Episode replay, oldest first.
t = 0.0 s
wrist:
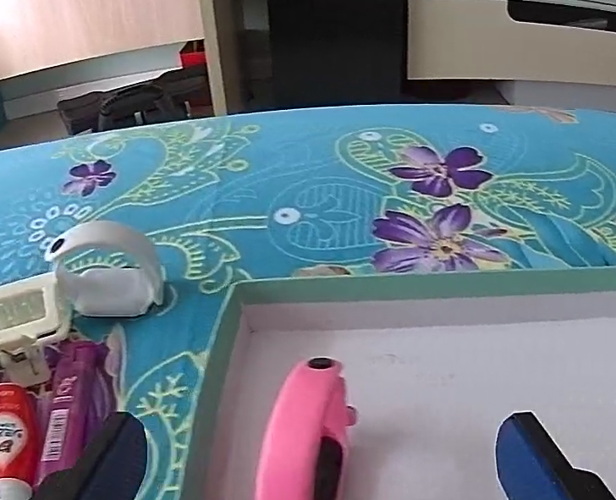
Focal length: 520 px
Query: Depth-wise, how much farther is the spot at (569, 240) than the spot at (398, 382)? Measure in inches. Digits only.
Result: 2.5
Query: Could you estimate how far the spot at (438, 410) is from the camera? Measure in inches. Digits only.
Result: 7.8
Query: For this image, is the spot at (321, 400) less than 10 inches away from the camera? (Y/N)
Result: Y.
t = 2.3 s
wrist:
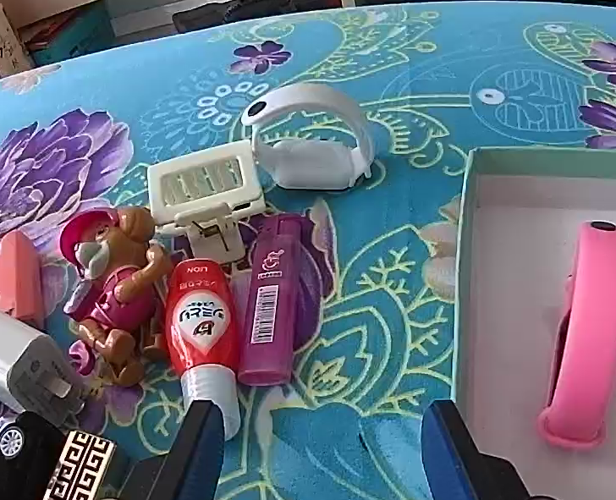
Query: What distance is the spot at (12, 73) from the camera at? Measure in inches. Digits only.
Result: 48.6
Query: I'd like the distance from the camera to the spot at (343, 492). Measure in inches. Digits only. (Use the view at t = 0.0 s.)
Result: 6.9
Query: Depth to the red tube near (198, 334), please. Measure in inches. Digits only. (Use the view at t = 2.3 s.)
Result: 7.1
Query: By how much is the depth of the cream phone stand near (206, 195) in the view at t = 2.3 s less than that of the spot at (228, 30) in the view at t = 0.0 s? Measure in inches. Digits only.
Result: 33.2
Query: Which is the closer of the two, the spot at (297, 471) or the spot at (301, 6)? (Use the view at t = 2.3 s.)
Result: spot at (297, 471)
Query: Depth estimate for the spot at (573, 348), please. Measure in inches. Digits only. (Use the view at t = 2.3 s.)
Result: 4.7
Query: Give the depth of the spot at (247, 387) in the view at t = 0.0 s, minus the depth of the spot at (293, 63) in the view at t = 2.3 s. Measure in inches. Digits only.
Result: -4.2
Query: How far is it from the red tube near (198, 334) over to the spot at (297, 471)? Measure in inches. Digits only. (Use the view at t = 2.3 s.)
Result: 2.3
